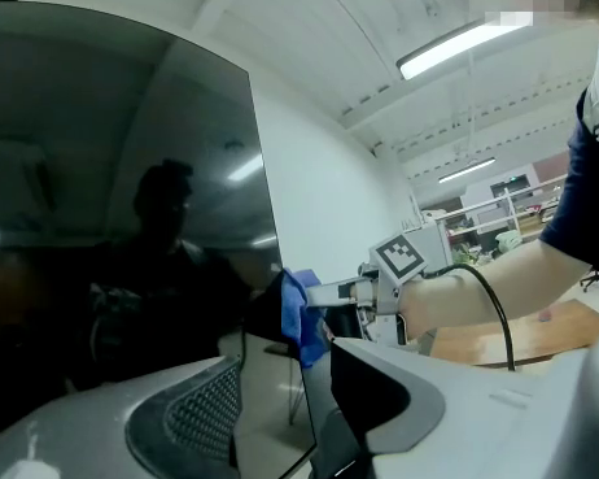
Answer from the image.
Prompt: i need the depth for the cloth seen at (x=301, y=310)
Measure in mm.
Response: 253

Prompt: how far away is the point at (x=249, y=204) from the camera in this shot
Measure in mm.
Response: 245

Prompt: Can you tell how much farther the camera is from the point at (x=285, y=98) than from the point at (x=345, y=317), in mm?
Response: 1014

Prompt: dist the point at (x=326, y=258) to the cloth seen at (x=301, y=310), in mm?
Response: 825

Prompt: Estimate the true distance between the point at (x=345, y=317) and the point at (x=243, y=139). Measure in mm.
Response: 305

